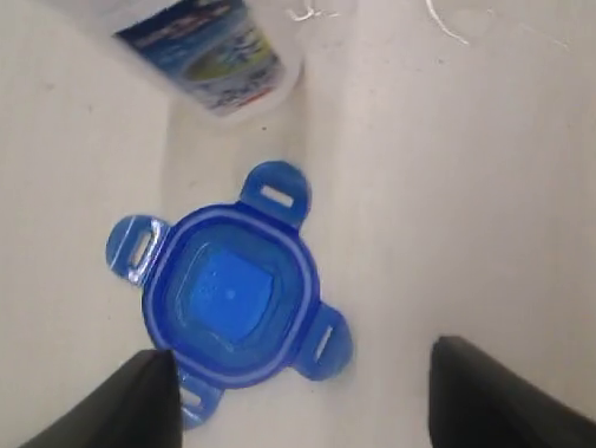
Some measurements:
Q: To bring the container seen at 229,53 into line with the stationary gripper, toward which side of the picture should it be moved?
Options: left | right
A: right
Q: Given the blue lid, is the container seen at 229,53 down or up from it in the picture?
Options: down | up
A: up
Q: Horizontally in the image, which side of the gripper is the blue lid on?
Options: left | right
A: left
